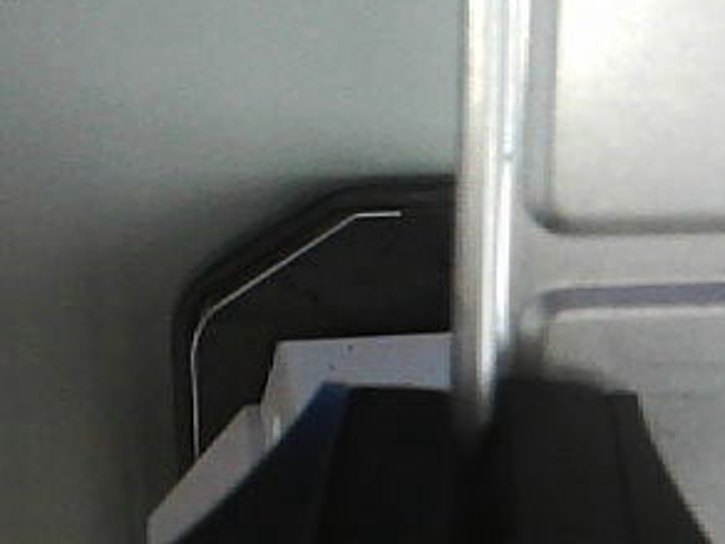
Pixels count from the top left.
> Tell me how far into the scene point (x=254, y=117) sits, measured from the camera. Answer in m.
about 0.961 m
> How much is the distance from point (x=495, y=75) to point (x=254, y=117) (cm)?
about 85.4 cm
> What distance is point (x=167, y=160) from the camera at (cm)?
about 95.0 cm
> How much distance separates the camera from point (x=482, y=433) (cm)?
about 11.5 cm
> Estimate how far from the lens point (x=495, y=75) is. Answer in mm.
about 119 mm
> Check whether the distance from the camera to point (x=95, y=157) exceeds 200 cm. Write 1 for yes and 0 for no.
0
